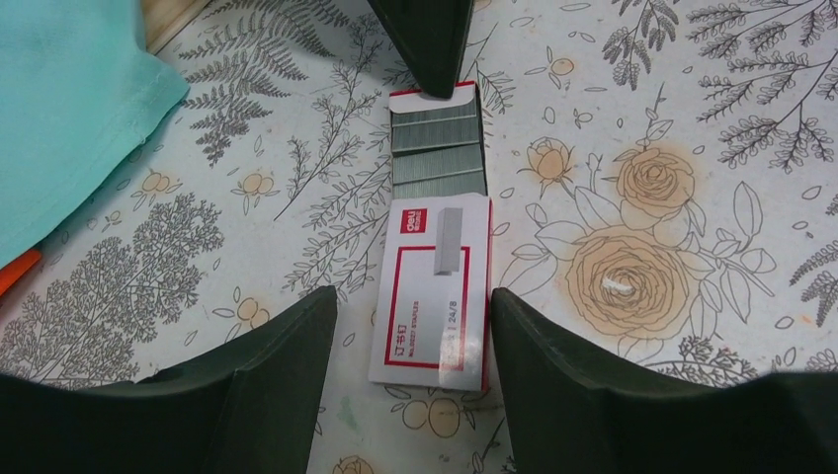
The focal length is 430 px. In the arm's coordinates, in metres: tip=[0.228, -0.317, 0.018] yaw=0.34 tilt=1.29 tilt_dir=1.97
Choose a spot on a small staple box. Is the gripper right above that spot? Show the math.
Small staple box: at (435, 296)
Going straight down, the gripper lands at: (414, 295)
Offset right in the picture ≈ 0.007 m
Offset up in the picture ≈ 0.000 m
Picture right, in the arm's axes = (cos(yaw), sin(yaw)) = (cos(0.34), sin(0.34)) = (0.943, 0.333)
Picture up, in the arm's axes = (-sin(yaw), cos(yaw)) = (-0.333, 0.943)
Move = offset right × picture right + offset up × picture up = 0.007 × (0.943, 0.333) + 0.000 × (-0.333, 0.943) = (0.007, 0.002) m
New position = tip + move = (0.228, -0.317) + (0.007, 0.002) = (0.235, -0.315) m
Distance to move = √(0.007² + 0.002²) = 0.007 m
Lined up (within 0.02 m)? 0.007 < 0.02, so yes
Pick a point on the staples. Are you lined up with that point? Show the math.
Staples: at (439, 148)
Going straight down, the gripper lands at: (414, 295)
Offset right in the picture ≈ 0.010 m
Offset up in the picture ≈ 0.061 m
Picture right, in the arm's axes = (cos(yaw), sin(yaw)) = (cos(0.34), sin(0.34)) = (0.943, 0.333)
Picture up, in the arm's axes = (-sin(yaw), cos(yaw)) = (-0.333, 0.943)
Move = offset right × picture right + offset up × picture up = 0.010 × (0.943, 0.333) + 0.061 × (-0.333, 0.943) = (-0.011, 0.061) m
New position = tip + move = (0.228, -0.317) + (-0.011, 0.061) = (0.217, -0.256) m
Distance to move = √((-0.011)² + 0.061²) = 0.062 m
Lined up (within 0.02 m)? 0.062 ≥ 0.02, so no
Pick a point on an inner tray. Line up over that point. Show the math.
Inner tray: at (472, 94)
Going straight down, the gripper lands at: (414, 295)
Offset right in the picture ≈ 0.025 m
Offset up in the picture ≈ 0.085 m
Picture right, in the arm's axes = (cos(yaw), sin(yaw)) = (cos(0.34), sin(0.34)) = (0.943, 0.333)
Picture up, in the arm's axes = (-sin(yaw), cos(yaw)) = (-0.333, 0.943)
Move = offset right × picture right + offset up × picture up = 0.025 × (0.943, 0.333) + 0.085 × (-0.333, 0.943) = (-0.005, 0.088) m
New position = tip + move = (0.228, -0.317) + (-0.005, 0.088) = (0.223, -0.229) m
Distance to move = √((-0.005)² + 0.088²) = 0.088 m
Lined up to begin with (within 0.02 m)? 0.088 ≥ 0.02, so no
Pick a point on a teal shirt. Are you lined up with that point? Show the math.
Teal shirt: at (69, 109)
Going straight down, the gripper lands at: (414, 295)
Offset right in the picture ≈ -0.167 m
Offset up in the picture ≈ 0.097 m
Picture right, in the arm's axes = (cos(yaw), sin(yaw)) = (cos(0.34), sin(0.34)) = (0.943, 0.333)
Picture up, in the arm's axes = (-sin(yaw), cos(yaw)) = (-0.333, 0.943)
Move = offset right × picture right + offset up × picture up = -0.167 × (0.943, 0.333) + 0.097 × (-0.333, 0.943) = (-0.190, 0.036) m
New position = tip + move = (0.228, -0.317) + (-0.190, 0.036) = (0.038, -0.281) m
Distance to move = √((-0.190)² + 0.036²) = 0.193 m
Lined up (within 0.02 m)? 0.193 ≥ 0.02, so no
